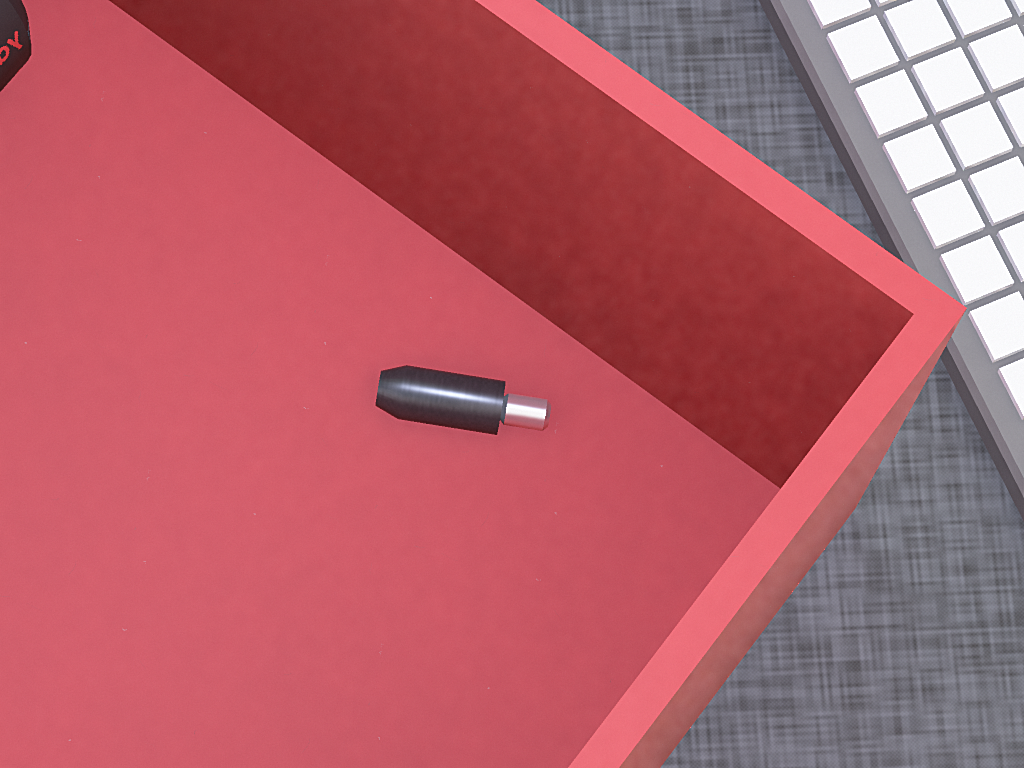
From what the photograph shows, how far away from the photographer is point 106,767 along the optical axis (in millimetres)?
1036

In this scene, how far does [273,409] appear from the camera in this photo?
1.073 m

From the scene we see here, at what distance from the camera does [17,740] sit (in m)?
1.037

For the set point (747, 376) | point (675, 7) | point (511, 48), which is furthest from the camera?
point (675, 7)

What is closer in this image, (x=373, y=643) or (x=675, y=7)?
(x=373, y=643)

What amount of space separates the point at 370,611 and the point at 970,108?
0.769 feet

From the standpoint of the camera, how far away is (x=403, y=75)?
100.8 centimetres

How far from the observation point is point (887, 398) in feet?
2.987

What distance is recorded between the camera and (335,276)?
108.8cm

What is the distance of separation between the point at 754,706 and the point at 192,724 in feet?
0.521

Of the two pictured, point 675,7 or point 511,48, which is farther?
point 675,7

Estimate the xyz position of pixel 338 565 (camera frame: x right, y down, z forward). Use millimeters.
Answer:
(-49, 51, 1060)

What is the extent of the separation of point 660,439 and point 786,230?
0.163 m

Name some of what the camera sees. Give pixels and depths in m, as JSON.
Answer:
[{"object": "plug", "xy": [457, 401], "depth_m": 1.062}]

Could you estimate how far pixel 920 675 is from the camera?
106.6 centimetres

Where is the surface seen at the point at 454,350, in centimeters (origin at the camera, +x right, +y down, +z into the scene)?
(-1.7, -1.0, 108.3)

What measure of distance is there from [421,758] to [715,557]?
0.103 m

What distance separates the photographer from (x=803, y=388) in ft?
3.294
